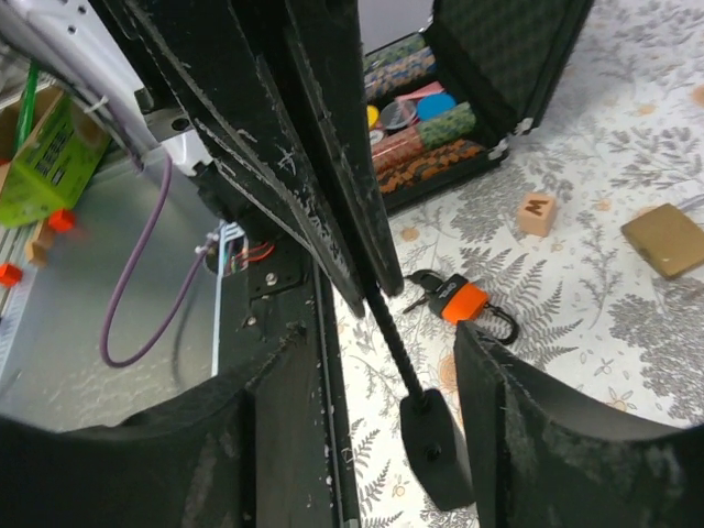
Give me the depth of the surface at (67, 232).
1. 0.805 m 2. 1.405 m
1

Quick check: how far is the surface at (259, 79) from the surface at (67, 232)?
1. 0.819 m 2. 0.478 m
1

Checking: how far is the small wooden block at (538, 212) from my camera right now?
1. 0.261 m 2. 0.148 m 3. 0.459 m 4. 0.808 m
3

Depth to the brass padlock at (670, 238), please.
1. 0.168 m 2. 0.408 m 3. 0.262 m
2

What's the distance between the open black case at (496, 66) and the brass padlock at (670, 238)?
1. 0.530 m 2. 0.152 m 3. 0.283 m
3

Tell me the distance between the small wooden block at (538, 212) and the surface at (183, 413).
1. 0.211 m 2. 0.442 m
2

Distance from the surface at (444, 308) to the surface at (667, 392)?
1. 0.195 m 2. 0.305 m
1

